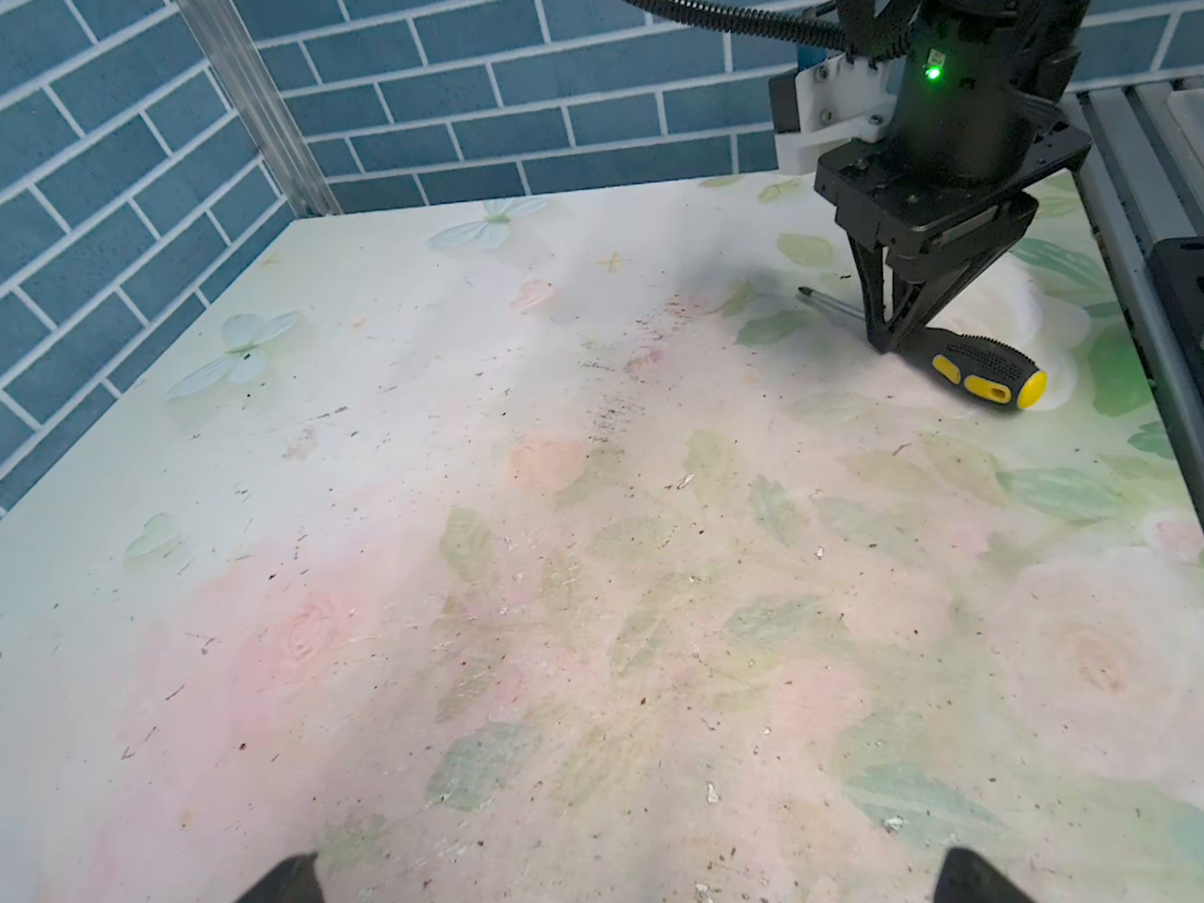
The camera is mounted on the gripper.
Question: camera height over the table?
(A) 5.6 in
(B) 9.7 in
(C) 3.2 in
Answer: (B) 9.7 in

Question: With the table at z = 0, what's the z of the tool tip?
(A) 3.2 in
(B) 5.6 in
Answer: (B) 5.6 in

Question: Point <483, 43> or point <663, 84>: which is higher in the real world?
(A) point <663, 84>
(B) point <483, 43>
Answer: (B) point <483, 43>

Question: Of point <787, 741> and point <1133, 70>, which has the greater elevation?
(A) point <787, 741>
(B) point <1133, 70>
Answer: (B) point <1133, 70>

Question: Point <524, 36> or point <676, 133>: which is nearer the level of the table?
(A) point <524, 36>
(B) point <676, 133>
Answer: (B) point <676, 133>

